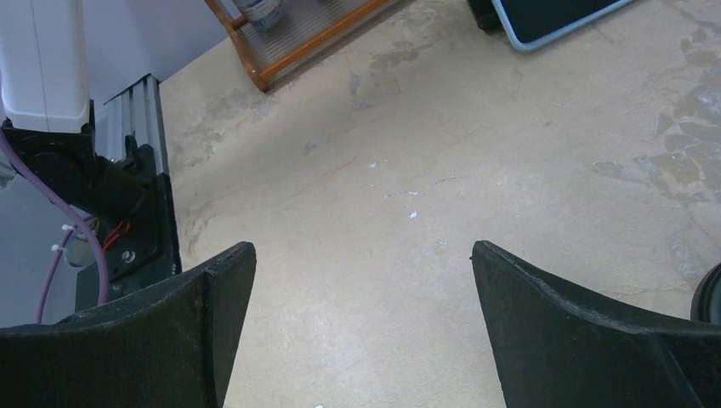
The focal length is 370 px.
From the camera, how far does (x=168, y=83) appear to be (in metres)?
0.600

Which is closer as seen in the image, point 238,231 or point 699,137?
point 699,137

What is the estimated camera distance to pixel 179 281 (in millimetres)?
99

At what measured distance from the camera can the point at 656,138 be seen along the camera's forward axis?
10.68 inches

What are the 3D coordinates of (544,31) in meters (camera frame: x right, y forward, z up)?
(0.165, 0.340, 0.167)

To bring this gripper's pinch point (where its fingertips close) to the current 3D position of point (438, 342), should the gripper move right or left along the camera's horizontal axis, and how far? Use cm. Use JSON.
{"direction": "right", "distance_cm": 5.1}

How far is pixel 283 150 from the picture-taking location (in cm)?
41.5

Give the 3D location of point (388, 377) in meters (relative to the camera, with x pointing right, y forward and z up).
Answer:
(0.015, 0.258, -0.118)

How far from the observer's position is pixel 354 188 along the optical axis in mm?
352

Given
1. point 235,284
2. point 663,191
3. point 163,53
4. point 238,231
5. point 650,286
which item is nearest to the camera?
point 235,284

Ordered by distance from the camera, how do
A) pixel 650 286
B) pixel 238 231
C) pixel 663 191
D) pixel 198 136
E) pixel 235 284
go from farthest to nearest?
pixel 198 136, pixel 238 231, pixel 663 191, pixel 650 286, pixel 235 284

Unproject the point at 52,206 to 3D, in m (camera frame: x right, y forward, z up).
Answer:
(-0.453, 0.524, 0.005)

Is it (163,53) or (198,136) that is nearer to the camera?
(198,136)

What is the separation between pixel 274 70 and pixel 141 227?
24.4 centimetres

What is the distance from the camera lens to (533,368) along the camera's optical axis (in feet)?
0.315

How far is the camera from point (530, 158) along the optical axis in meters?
0.300

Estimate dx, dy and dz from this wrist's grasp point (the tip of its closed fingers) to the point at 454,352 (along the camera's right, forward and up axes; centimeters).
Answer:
(6.1, 10.1, -8.2)

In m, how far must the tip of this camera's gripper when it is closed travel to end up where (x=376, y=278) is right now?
0.154

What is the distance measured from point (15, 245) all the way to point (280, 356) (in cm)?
47.6

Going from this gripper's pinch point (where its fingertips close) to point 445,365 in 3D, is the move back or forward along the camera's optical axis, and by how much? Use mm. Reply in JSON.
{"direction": "forward", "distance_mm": 99}

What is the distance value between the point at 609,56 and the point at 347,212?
26.9 centimetres

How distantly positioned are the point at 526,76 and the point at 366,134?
0.161m

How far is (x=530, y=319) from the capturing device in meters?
0.098

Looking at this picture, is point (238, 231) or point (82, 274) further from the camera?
point (82, 274)

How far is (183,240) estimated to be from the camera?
0.403m

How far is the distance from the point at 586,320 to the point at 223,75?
584 mm

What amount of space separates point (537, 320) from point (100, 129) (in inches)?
27.93
